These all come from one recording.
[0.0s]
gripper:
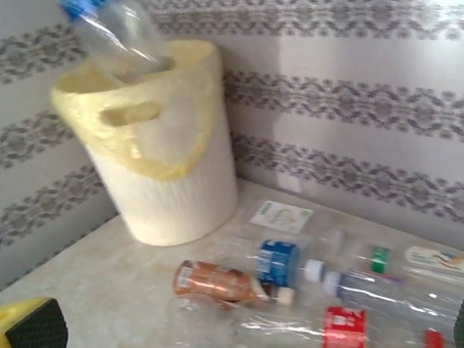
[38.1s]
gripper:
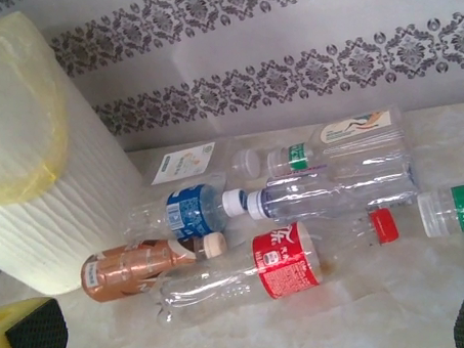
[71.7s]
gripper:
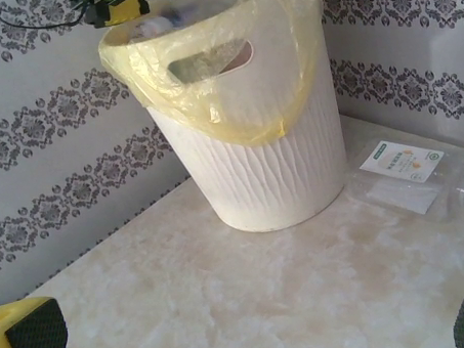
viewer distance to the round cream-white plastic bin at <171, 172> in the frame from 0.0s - 625 mm
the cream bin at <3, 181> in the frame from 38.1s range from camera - 436 mm
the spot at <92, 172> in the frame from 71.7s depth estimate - 714 mm
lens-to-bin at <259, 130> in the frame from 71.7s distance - 439 mm
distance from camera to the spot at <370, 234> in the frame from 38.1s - 393 mm
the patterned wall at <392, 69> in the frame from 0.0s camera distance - 527 mm
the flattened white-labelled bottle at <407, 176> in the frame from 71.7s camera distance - 468 mm
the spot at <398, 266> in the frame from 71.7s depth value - 439 mm
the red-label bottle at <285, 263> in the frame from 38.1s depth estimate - 352 mm
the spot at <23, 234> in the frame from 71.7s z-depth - 683 mm
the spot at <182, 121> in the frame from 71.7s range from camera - 449 mm
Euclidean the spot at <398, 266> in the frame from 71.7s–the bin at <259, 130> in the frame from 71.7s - 216 mm
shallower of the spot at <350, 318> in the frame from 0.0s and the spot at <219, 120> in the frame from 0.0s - the spot at <350, 318> in the frame from 0.0s
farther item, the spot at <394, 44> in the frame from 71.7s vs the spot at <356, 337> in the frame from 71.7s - the spot at <394, 44> in the frame from 71.7s
